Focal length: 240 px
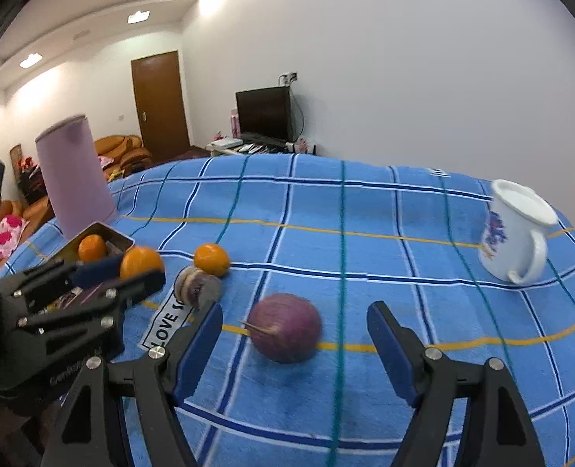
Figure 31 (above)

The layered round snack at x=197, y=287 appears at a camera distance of 18.8cm.
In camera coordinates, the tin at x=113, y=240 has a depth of 27.4cm.
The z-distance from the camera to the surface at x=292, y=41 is 136.9cm.
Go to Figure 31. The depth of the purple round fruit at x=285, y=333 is 13.7cm.
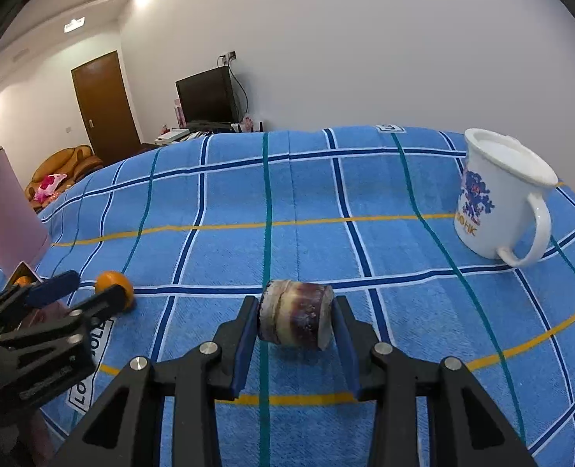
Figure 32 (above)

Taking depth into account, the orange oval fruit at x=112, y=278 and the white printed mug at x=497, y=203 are 31.6cm apart.
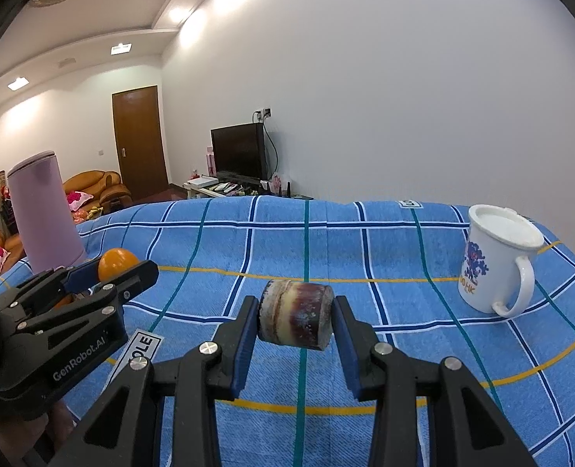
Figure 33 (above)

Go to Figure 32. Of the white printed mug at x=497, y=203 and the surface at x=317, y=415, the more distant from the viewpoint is the white printed mug at x=497, y=203.
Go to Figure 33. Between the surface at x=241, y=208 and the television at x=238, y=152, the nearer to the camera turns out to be the surface at x=241, y=208.
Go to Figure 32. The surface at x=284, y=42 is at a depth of 106.4cm.
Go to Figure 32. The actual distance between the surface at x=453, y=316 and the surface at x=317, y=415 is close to 10.7cm.
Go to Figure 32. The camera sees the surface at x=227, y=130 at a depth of 156.1cm.
